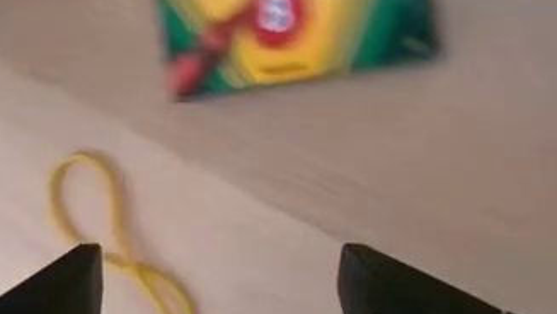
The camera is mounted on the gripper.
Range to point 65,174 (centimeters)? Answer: About 19.0 centimetres.
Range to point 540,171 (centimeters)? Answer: About 14.9 centimetres.
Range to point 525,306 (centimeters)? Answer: About 15.5 centimetres.
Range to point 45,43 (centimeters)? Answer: About 18.3 centimetres.
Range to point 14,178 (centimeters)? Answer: About 19.7 centimetres.
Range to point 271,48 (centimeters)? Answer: About 15.2 centimetres.
